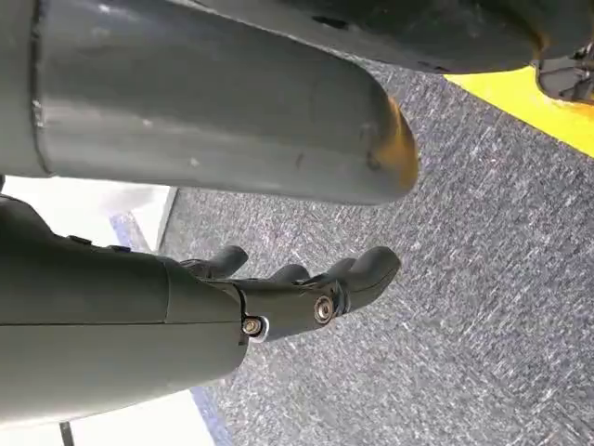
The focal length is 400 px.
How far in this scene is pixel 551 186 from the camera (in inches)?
19.82

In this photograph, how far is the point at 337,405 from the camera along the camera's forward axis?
2.558 feet

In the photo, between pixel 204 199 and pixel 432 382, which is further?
pixel 204 199

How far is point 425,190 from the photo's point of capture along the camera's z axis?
24.65 inches

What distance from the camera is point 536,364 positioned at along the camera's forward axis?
1.727 ft

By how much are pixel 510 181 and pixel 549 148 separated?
59 millimetres

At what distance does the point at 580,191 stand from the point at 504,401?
298mm

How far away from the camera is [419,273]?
2.107ft

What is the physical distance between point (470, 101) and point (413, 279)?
0.28m

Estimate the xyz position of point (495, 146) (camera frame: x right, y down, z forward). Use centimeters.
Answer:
(26.7, -10.3, 54.8)

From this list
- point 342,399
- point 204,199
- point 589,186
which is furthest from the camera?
point 204,199

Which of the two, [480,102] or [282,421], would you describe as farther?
[282,421]

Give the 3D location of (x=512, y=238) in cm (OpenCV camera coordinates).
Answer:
(28.6, 2.0, 53.9)

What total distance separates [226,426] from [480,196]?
0.89 meters

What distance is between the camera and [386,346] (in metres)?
0.69

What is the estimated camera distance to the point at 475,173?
56.9 centimetres

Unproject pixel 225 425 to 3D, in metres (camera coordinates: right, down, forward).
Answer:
(-0.196, 0.551, 1.080)

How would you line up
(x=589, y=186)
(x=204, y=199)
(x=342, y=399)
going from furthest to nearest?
(x=204, y=199) > (x=342, y=399) > (x=589, y=186)

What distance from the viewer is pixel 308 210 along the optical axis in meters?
0.81

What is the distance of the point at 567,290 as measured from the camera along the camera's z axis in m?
0.50

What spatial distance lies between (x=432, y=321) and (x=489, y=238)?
15.8 cm

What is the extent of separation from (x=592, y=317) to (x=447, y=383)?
224mm

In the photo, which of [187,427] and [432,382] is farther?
[187,427]
